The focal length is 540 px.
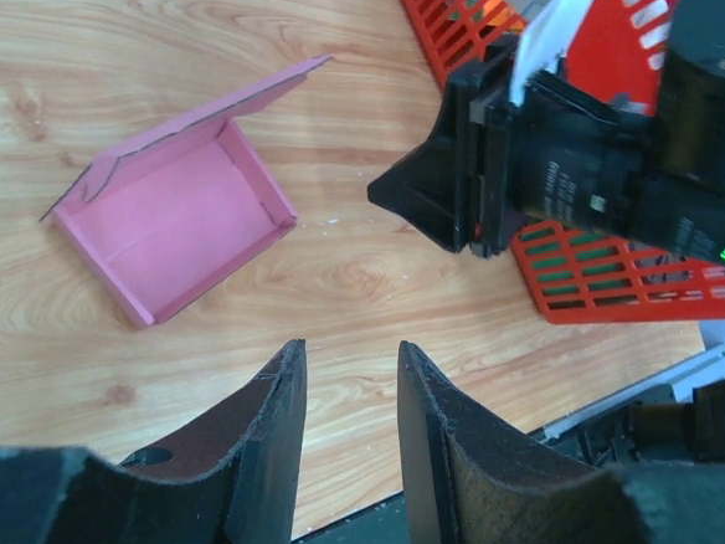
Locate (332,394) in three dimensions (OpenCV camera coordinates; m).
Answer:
(-0.022, 0.088, 0.383)

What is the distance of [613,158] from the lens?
235mm

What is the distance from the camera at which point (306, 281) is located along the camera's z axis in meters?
0.393

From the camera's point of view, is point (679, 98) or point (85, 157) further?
point (85, 157)

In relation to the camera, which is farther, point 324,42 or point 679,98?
point 324,42

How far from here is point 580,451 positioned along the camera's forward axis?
0.526 metres

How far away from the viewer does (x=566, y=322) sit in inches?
20.44

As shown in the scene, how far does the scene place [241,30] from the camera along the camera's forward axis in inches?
16.12

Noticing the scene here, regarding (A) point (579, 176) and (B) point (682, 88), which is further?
(A) point (579, 176)

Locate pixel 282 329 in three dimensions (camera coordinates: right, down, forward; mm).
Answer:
(-56, 40, 372)

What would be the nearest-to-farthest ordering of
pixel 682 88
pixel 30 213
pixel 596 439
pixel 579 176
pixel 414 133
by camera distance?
pixel 682 88 < pixel 579 176 < pixel 30 213 < pixel 414 133 < pixel 596 439

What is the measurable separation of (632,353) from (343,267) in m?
0.409

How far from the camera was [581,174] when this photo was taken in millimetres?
241

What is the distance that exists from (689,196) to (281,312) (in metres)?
0.253

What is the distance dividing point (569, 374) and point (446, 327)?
0.574 ft

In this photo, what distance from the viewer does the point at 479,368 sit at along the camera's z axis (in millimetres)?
476

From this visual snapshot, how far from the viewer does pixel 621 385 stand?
0.603 m

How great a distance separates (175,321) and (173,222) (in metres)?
0.064

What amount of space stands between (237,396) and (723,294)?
41.6 centimetres

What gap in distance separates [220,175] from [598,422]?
44.3cm

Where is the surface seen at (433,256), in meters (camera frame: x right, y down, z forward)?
(0.063, -0.013, 0.476)

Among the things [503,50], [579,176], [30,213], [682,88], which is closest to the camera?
[682,88]

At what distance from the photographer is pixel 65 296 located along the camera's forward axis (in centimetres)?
29.7
